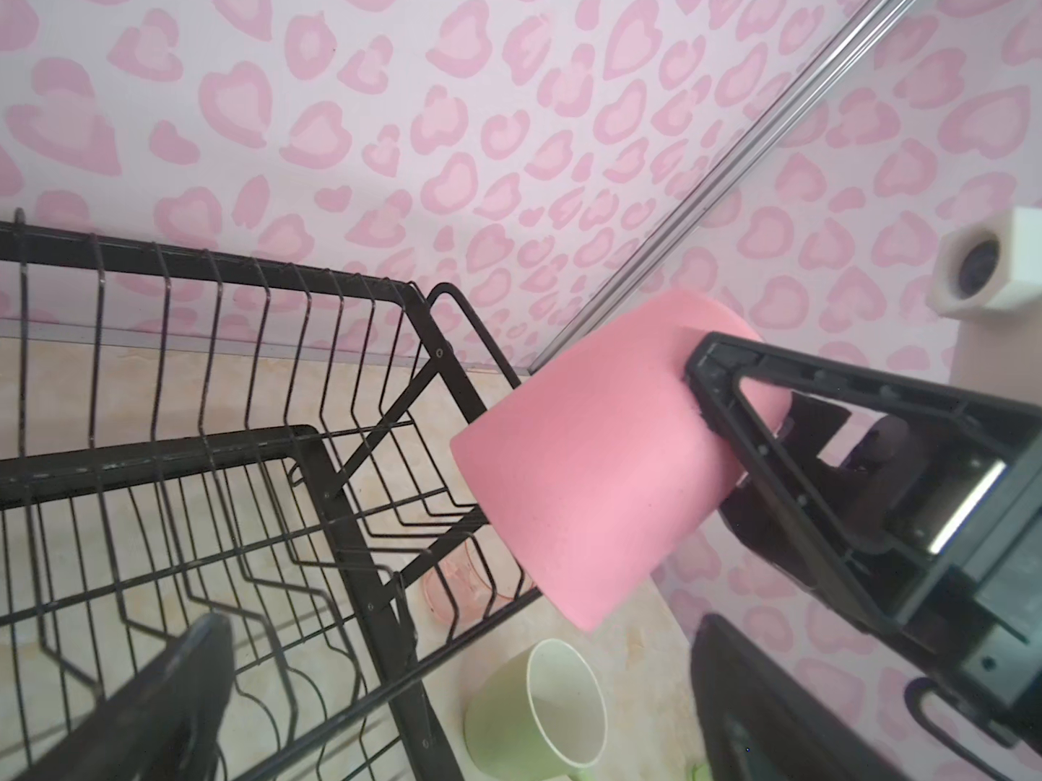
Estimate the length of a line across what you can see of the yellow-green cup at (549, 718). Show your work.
Real size ≈ 11.7 cm
Edge pixels: (464, 718), (606, 718)
Size in the image = 606 - 464 = 142 px
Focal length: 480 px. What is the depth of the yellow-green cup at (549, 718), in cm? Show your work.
Distance = focal length × real size / size in the image = 480 × 11.7 / 142 = 39.5 cm
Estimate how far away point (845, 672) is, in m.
0.62
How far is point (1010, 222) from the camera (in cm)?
16.2
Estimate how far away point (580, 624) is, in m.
0.16
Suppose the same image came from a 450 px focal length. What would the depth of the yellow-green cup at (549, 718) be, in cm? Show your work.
Distance = focal length × real size / size in the image = 450 × 11.7 / 142 = 37.1 cm
